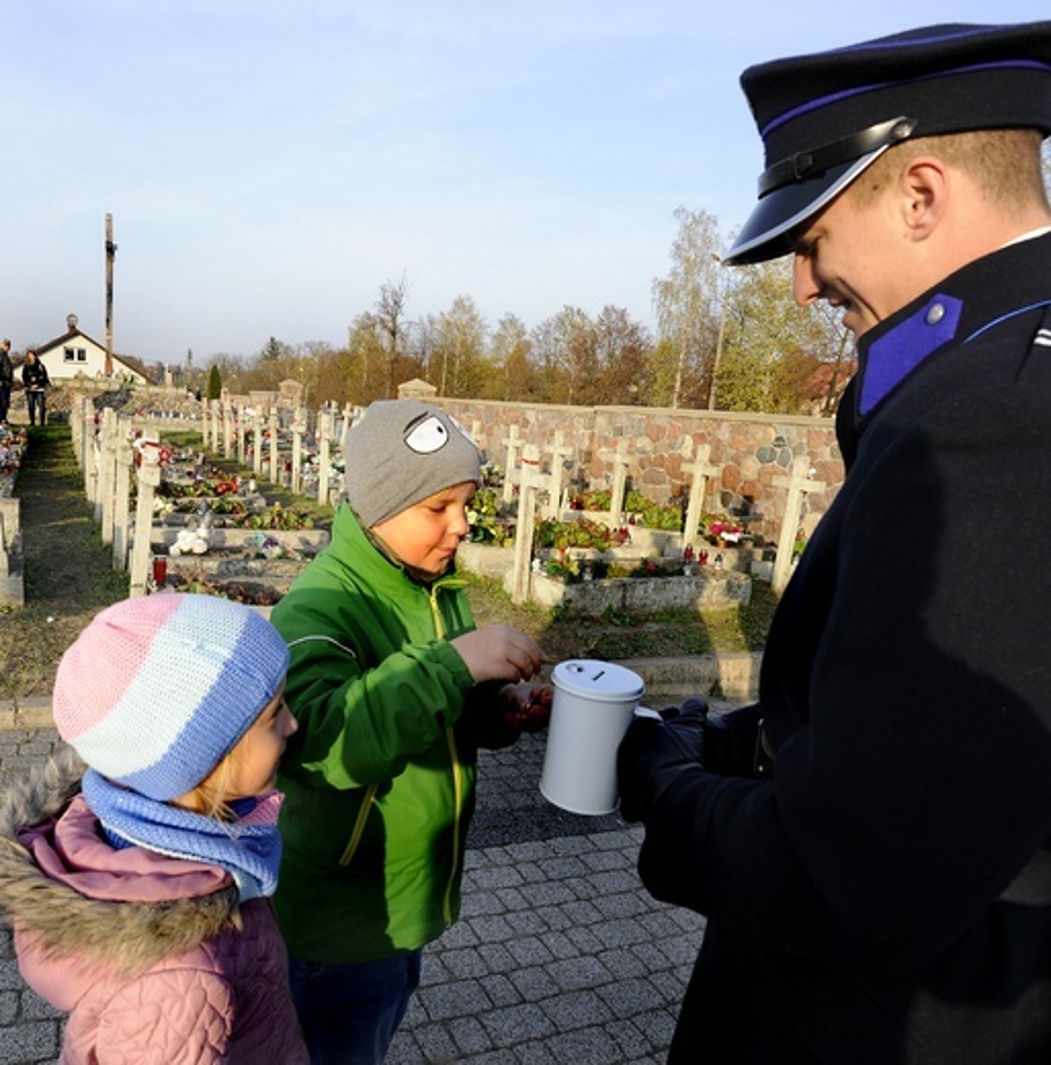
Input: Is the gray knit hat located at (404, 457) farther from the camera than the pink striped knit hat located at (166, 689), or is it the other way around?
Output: the gray knit hat
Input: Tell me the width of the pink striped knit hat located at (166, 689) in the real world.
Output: ~0.20 m
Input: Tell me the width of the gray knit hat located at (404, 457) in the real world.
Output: ~0.18 m
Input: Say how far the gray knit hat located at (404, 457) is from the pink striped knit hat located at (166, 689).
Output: ~0.51 m
